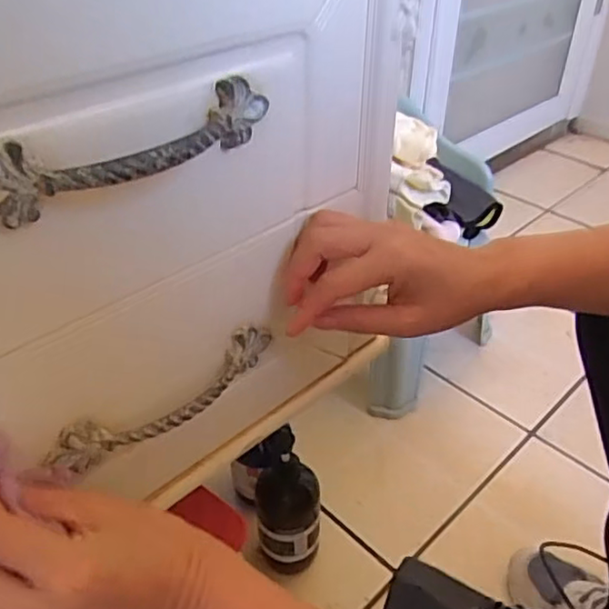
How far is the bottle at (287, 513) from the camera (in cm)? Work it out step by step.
Endpoints: (288, 452), (288, 575)
True size: about 13.7 cm
Apparent size = 575 - 452 = 123 px
Focal length: about 620 px
Depth = focal length * true size / apparent size = 620 * 13.7 / 123 = 69.1 cm
